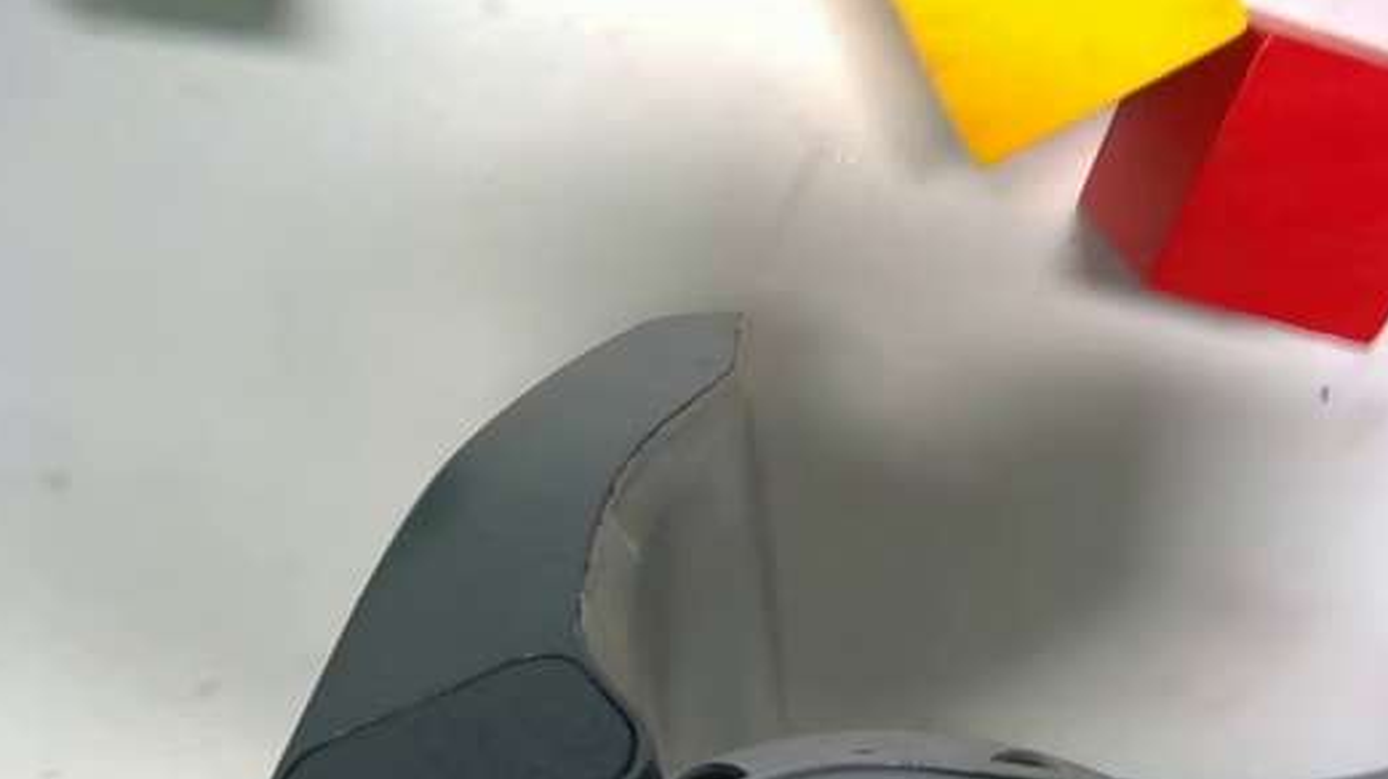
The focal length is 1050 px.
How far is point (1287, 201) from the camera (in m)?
0.153
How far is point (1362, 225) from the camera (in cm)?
15.4
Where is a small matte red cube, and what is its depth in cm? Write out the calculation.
Pixel: (1285, 177)
Edges: (1241, 311), (1338, 42)
Span in pixels = √((1338 − 1241)² + (311 − 42)²) = 286 px
Physical span ≈ 4.0 cm
Depth = focal length × physical span / span in pixels = 1050 × 4.0 / 286 = 14.7 cm
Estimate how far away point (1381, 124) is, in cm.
14.7
